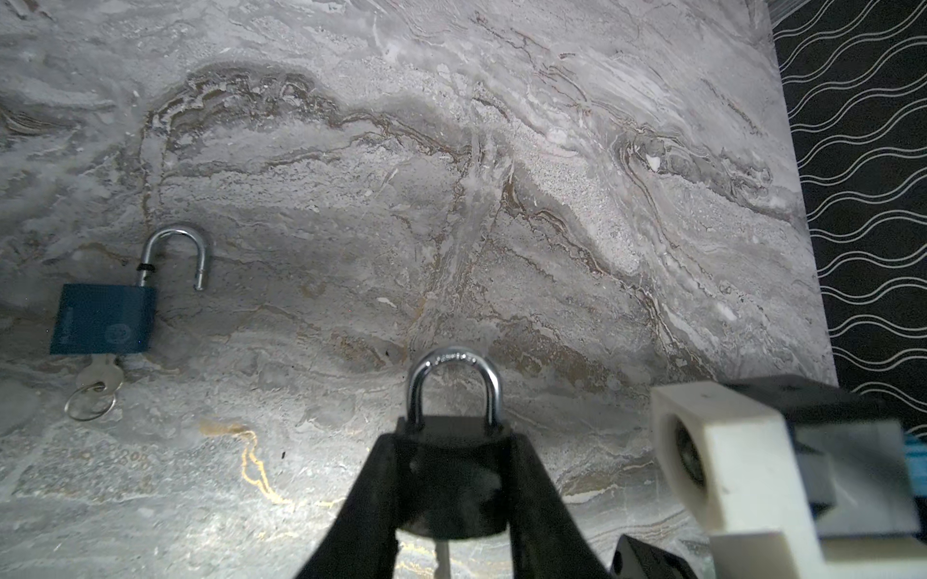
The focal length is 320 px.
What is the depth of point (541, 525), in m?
0.062
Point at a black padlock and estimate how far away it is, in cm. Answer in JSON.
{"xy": [452, 451], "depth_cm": 8.3}
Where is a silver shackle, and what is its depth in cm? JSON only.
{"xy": [494, 380], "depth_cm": 9.2}
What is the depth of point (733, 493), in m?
0.080
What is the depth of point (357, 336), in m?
0.228
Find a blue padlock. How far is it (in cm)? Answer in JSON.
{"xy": [104, 322], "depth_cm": 17.2}
